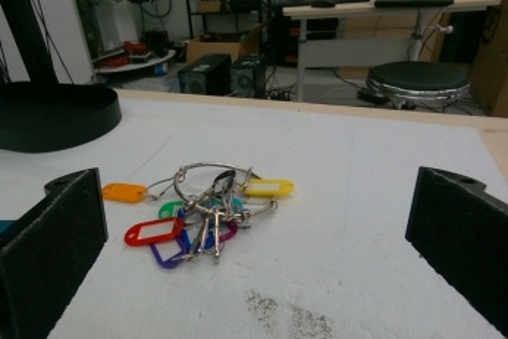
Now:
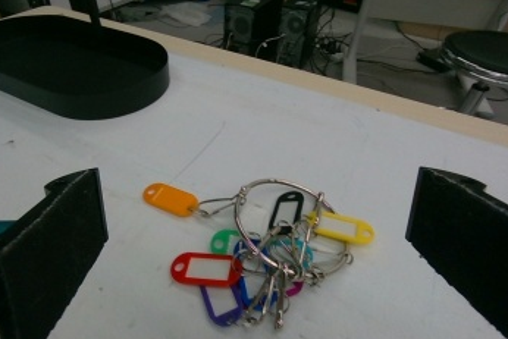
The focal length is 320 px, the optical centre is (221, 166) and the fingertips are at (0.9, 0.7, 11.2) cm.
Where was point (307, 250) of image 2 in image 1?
[237, 201]
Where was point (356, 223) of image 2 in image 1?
[279, 182]
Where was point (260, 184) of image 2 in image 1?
[196, 167]
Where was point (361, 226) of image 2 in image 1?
[284, 183]
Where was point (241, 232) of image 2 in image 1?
[179, 195]
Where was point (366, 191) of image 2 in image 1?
[289, 163]
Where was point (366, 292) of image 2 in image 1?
[290, 227]
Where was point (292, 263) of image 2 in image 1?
[223, 208]
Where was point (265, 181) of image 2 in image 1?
[201, 164]
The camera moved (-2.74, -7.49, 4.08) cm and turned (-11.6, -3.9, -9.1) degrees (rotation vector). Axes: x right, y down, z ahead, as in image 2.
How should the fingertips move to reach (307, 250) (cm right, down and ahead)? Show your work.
In image 1: (237, 201)
Lens distortion: small
Corrected for the turn = (237, 201) rotated by (11.6, 3.9, 9.1) degrees = (258, 140)
Parallax in y = 140 − 250 = -110 px
Pixels from centre = 140 − 166 = -26 px
Depth = (focal length × move down − pixels from centre × move ahead) ÷ parallax = (320 × (-7.49) − (-26) × 4.08) ÷ (-110) = (-2396.8 − (-106.08)) ÷ (-110) = -2290.72 ÷ (-110) = 20.8 cm
Right of the camera = (x − centre x) × depth ÷ focal length = (307 − 221) × 20.8 ÷ 320 = 5.6 cm
Down from the camera = (y − centre y) × depth ÷ focal length = (250 − 166) × 20.8 ÷ 320 = 5.5 cm
Offset = (right, down, depth) − fingertips = (5.6, 5.5, 20.8) − (0.9, 0.7, 11.2) = (4.7, 4.8, 9.6) cm
Between the fingers? no
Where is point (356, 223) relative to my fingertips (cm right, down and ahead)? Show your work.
In image 1: (279, 182)
Lens distortion: small
Corrected for the turn = (279, 182) rotated by (11.6, 3.9, 9.1) degrees = (304, 128)
Parallax in y = 128 − 223 = -95 px
Pixels from centre = 128 − 166 = -38 px
Depth = (focal length × move down − pixels from centre × move ahead) ÷ parallax = (320 × (-7.49) − (-38) × 4.08) ÷ (-95) = (-2396.8 − (-155.04)) ÷ (-95) = -2241.76 ÷ (-95) = 23.6 cm
Right of the camera = (x − centre x) × depth ÷ focal length = (356 − 221) × 23.6 ÷ 320 = 10.0 cm
Down from the camera = (y − centre y) × depth ÷ focal length = (223 − 166) × 23.6 ÷ 320 = 4.2 cm
Offset = (right, down, depth) − fingertips = (10.0, 4.2, 23.6) − (0.9, 0.7, 11.2) = (9.1, 3.5, 12.4) cm
Between the fingers? no
